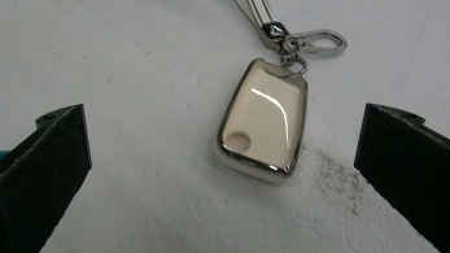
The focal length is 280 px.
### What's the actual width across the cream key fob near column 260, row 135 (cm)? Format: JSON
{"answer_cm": 3.9}

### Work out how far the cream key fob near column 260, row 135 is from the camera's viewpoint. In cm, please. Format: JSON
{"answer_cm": 14.3}

